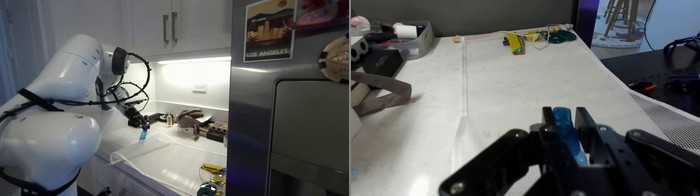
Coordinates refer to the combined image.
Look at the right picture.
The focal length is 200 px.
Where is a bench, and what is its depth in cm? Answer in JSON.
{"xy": [432, 81], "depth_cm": 39.8}
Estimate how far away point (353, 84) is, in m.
0.33
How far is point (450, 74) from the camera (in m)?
0.42
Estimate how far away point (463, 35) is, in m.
0.60
